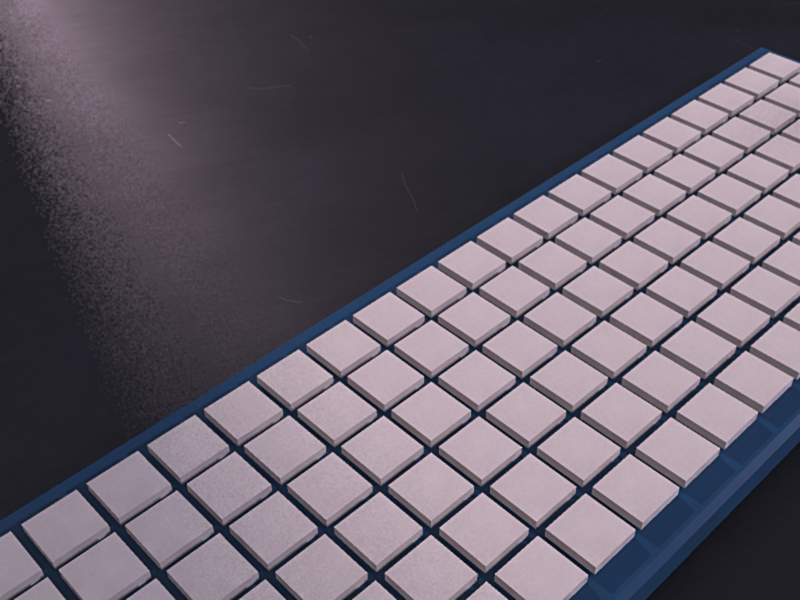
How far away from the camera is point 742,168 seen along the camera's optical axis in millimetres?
375

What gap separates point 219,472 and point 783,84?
29.1 cm

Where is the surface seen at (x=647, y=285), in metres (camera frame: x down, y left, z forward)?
(-0.005, -0.081, 0.331)

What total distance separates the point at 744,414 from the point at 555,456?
0.056 metres

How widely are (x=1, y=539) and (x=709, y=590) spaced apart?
0.182 metres

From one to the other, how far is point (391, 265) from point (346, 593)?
146 millimetres

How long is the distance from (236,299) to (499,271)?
0.300ft

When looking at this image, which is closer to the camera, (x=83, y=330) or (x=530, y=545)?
(x=530, y=545)

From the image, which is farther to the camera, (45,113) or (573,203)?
(45,113)

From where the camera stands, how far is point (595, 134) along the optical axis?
16.80 inches

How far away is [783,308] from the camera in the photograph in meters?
0.320

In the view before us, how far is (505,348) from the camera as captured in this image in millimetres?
305

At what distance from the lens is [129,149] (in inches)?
16.73

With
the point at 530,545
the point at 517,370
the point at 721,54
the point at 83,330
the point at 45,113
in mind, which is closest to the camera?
the point at 530,545

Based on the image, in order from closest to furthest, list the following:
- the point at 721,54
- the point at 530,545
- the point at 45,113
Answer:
the point at 530,545
the point at 45,113
the point at 721,54

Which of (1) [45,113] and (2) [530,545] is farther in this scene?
(1) [45,113]

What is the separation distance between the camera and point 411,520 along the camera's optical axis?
0.259m

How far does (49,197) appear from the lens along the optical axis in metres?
0.400

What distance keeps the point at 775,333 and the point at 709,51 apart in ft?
0.711

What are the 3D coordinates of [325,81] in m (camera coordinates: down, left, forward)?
(-0.101, 0.034, 0.465)

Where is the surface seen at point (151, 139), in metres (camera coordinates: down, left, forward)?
(-0.068, 0.106, 0.431)

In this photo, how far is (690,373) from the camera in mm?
296

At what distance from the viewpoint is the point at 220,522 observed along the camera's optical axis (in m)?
0.262
